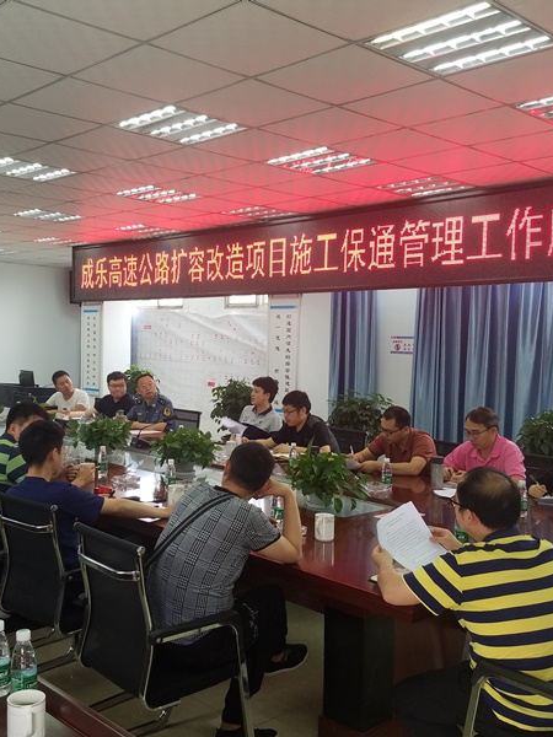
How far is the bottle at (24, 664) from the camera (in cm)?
184.0
